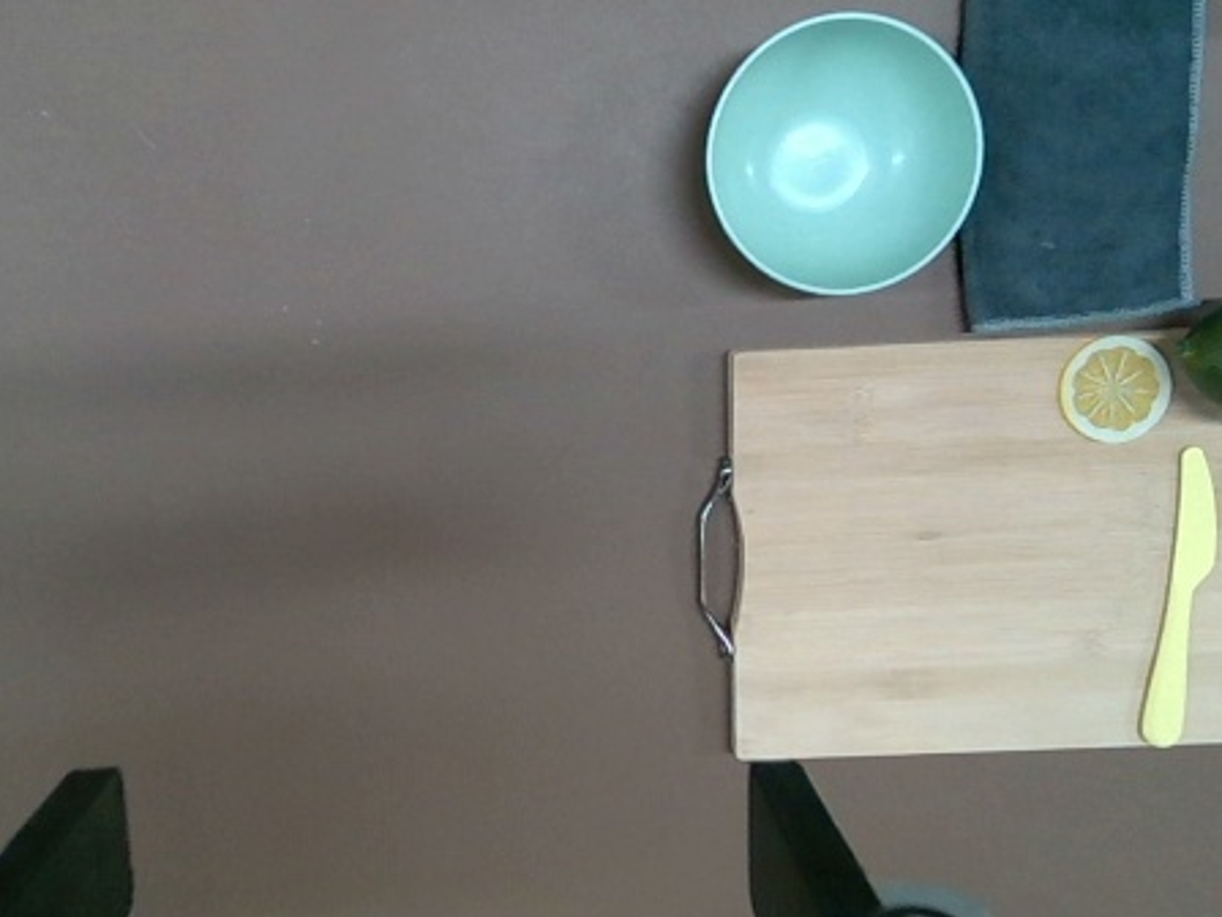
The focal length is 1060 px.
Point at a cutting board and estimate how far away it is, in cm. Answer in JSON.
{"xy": [956, 563], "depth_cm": 58.3}
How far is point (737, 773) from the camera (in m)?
0.62
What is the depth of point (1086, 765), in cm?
60.7
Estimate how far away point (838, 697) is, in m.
0.60
